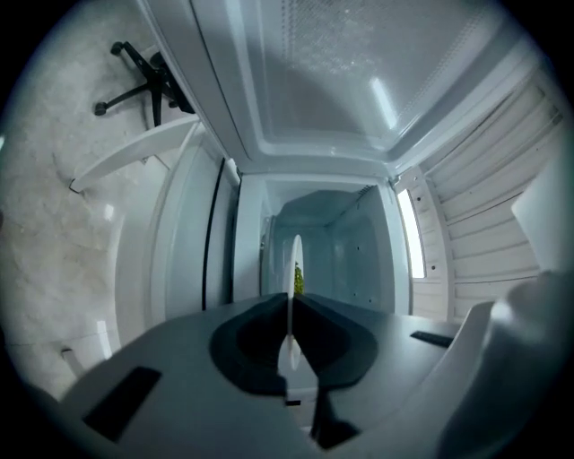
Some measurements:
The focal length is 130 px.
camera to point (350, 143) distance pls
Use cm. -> Close to 14.1cm.
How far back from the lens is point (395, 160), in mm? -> Roughly 137mm from the viewpoint.
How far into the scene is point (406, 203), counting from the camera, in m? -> Its depth is about 1.420m.
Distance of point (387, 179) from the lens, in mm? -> I'd say 167mm.
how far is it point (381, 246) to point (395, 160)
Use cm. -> The distance is about 11.7cm.
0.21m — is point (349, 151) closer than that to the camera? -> Yes
